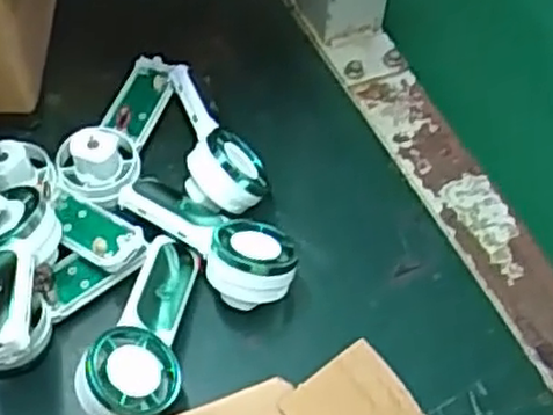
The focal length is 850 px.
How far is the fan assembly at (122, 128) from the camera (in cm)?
42.8
